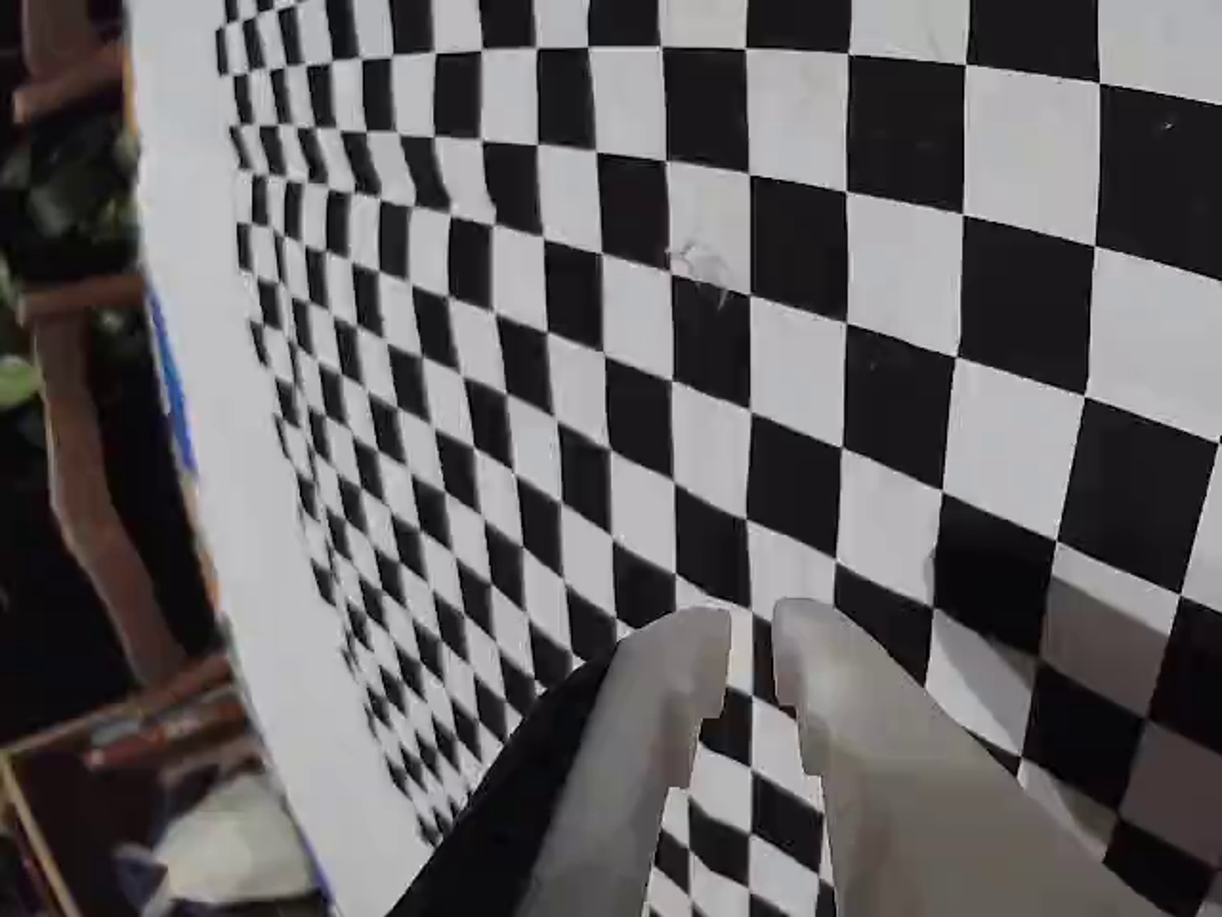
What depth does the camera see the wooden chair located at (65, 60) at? 52.1 cm.
